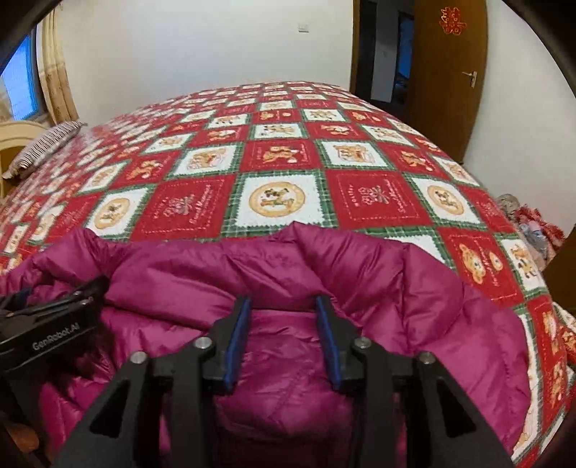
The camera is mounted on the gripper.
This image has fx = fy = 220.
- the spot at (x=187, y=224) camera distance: 18.5 centimeters
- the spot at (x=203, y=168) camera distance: 24.9 centimeters
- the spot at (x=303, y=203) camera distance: 19.6 centimeters
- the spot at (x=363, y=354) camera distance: 6.7 centimeters
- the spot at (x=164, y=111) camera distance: 58.4 centimeters
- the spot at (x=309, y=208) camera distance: 19.1 centimeters
